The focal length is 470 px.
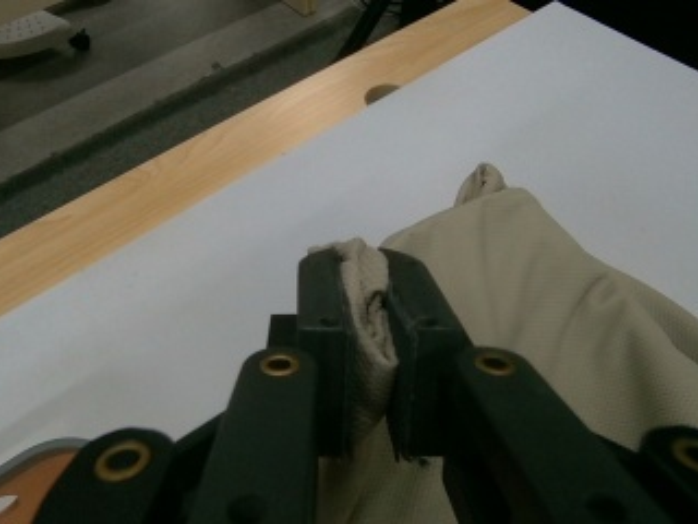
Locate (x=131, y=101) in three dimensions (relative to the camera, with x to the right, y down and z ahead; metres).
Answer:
(-0.659, -0.488, 1.374)

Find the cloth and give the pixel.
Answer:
(552, 317)

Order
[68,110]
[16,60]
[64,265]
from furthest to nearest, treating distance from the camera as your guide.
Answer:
[16,60], [68,110], [64,265]

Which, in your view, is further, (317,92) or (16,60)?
(16,60)

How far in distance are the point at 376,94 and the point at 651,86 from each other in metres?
0.274

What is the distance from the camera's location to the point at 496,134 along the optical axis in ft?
1.497

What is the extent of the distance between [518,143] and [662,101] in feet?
0.531

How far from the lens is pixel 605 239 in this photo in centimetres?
39.5

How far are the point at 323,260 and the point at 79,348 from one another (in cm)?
29.2

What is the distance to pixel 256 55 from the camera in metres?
1.513

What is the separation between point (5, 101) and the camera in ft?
4.446

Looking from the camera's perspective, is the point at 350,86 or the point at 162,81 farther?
the point at 162,81

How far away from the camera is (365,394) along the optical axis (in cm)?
8.8

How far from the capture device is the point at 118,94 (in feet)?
4.554

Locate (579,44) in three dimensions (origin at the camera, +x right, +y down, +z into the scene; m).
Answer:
(0.250, -0.237, 0.537)

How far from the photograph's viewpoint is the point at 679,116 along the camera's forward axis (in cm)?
47.8

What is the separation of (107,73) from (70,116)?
214 mm

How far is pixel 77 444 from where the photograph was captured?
0.208 metres
